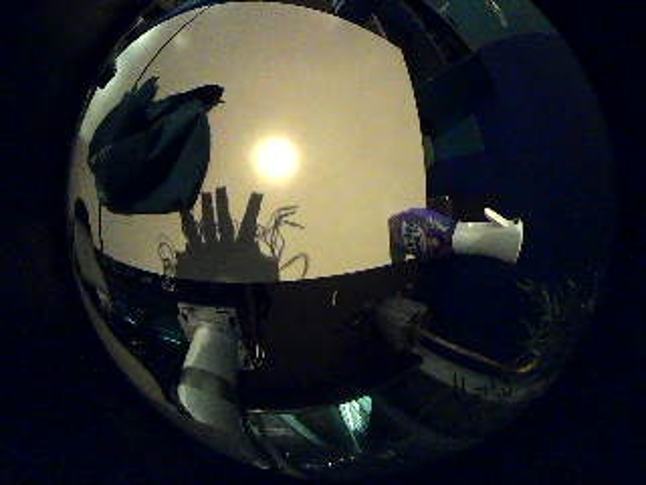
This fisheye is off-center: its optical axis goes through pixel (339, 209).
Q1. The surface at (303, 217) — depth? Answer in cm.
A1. The distance from the camera to the surface at (303, 217) comes out to 24.8 cm.

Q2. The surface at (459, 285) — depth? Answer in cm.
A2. The distance from the camera to the surface at (459, 285) comes out to 110.6 cm.

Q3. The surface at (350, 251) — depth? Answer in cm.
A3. The distance from the camera to the surface at (350, 251) comes out to 28.1 cm.

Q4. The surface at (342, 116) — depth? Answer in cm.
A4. The distance from the camera to the surface at (342, 116) comes out to 29.4 cm.

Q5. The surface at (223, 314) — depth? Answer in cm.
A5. The distance from the camera to the surface at (223, 314) comes out to 19.5 cm.

